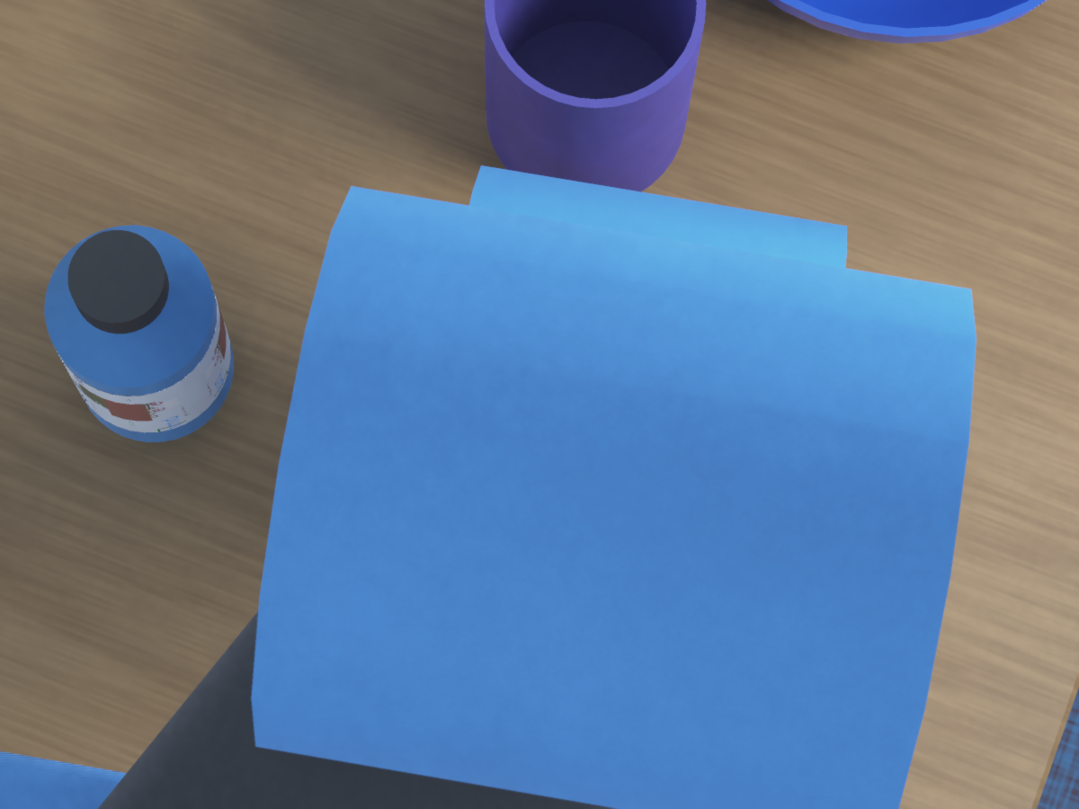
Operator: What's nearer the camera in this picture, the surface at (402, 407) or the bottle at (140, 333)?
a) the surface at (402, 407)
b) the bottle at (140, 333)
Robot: a
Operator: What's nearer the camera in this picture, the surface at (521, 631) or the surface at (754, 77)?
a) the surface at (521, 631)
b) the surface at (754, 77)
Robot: a
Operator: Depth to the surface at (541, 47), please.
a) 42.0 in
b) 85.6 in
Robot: a
